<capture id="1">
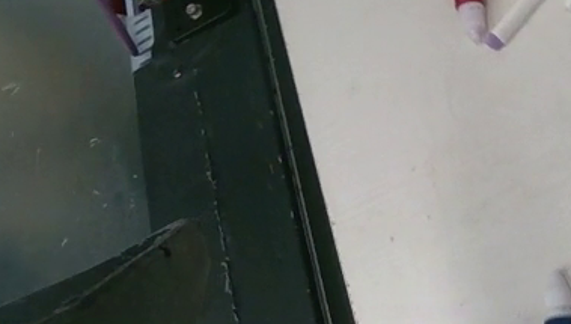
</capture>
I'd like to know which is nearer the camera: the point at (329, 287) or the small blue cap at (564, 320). small blue cap at (564, 320)
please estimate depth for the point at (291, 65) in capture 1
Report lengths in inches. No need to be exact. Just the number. 20
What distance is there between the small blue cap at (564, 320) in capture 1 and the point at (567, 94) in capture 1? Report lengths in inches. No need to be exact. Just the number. 6
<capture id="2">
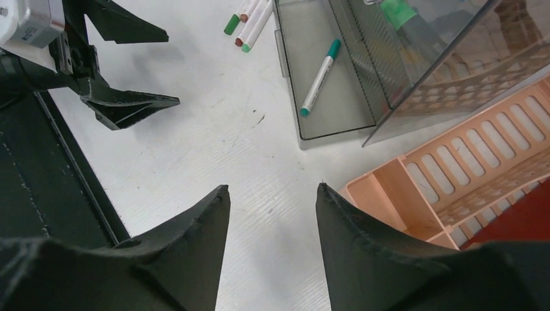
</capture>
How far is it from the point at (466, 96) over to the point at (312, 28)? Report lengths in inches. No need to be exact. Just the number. 9
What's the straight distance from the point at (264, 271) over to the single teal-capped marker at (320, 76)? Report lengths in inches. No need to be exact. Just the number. 10
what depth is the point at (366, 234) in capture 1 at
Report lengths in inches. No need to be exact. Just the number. 17
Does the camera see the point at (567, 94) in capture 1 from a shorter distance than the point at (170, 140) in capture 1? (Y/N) Y
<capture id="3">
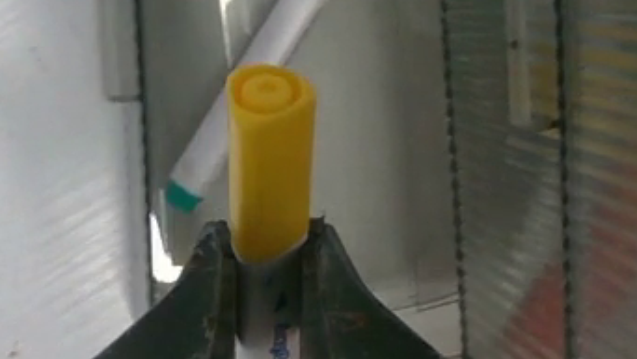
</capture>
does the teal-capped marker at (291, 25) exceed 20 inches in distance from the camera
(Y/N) N
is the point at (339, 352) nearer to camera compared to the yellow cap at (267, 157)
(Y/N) Y
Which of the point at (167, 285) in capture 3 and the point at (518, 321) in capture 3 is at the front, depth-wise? point at (518, 321) in capture 3
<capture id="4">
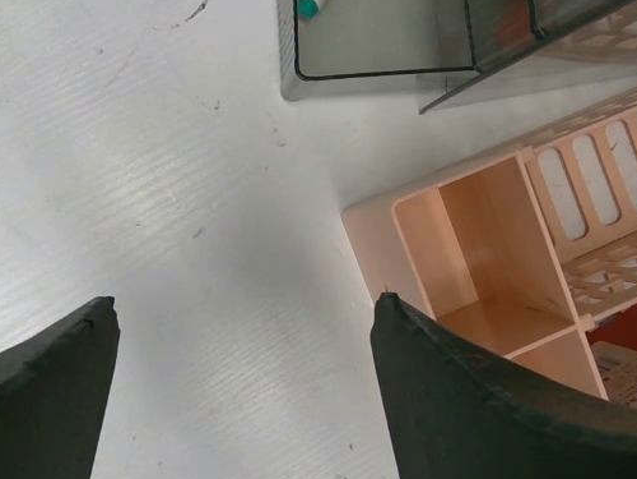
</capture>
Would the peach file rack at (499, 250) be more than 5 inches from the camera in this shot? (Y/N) Y
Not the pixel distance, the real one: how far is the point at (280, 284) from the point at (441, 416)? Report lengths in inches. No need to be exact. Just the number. 9
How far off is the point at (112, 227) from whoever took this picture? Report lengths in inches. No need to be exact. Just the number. 12
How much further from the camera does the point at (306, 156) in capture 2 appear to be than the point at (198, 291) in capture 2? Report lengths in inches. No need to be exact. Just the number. 11
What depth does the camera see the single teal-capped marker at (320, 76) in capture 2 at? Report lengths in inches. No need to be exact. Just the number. 15
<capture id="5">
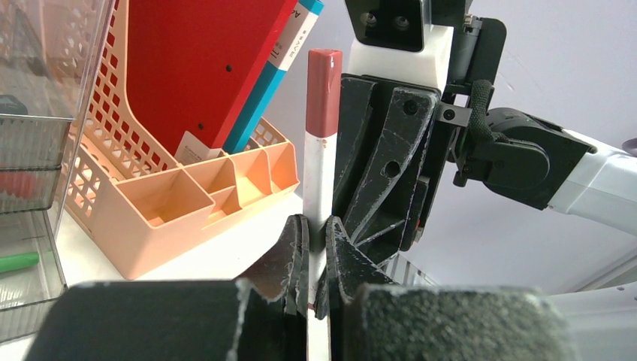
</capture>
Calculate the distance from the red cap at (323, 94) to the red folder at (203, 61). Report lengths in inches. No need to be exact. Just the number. 13
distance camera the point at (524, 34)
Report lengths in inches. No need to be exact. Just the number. 20
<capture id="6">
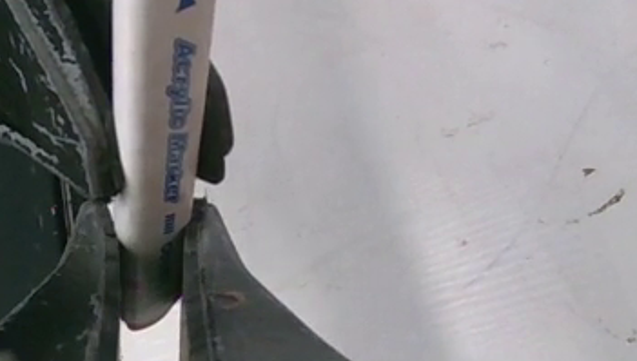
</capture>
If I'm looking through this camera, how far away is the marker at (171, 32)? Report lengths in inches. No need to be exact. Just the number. 4
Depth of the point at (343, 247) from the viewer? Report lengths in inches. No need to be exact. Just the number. 15
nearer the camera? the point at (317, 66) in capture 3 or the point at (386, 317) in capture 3 point at (386, 317) in capture 3
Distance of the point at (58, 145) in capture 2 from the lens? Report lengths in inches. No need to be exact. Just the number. 16
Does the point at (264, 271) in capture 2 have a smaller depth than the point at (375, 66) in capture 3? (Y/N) N
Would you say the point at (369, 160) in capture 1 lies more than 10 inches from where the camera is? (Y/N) Y
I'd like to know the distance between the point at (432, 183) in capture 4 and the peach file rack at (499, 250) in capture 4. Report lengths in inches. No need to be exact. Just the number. 3
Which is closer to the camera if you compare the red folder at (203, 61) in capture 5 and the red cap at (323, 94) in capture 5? red cap
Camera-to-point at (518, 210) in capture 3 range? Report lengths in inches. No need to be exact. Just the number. 7
